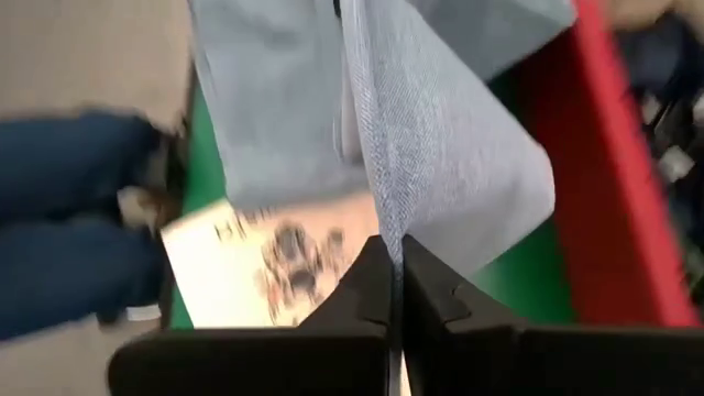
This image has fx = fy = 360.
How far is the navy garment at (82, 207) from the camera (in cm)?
61.8
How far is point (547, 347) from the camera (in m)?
0.034
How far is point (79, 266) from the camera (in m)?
0.578
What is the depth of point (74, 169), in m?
0.606
